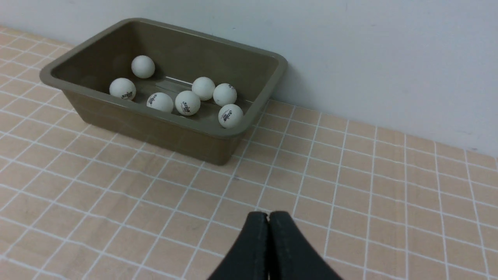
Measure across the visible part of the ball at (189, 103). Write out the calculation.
True span: about 3.9 cm
Edges: (174, 103), (200, 103)
Apparent span = 200 - 174 = 26 px
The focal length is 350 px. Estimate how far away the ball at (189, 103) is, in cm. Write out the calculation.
Distance = focal length * true span / apparent span = 350 * 3.9 / 26 = 52.5 cm
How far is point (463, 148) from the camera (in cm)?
58.3
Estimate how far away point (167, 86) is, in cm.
63.5
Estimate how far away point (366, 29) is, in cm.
51.1
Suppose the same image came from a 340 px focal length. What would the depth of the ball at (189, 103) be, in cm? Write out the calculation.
Distance = focal length * true span / apparent span = 340 * 3.9 / 26 = 51.0 cm
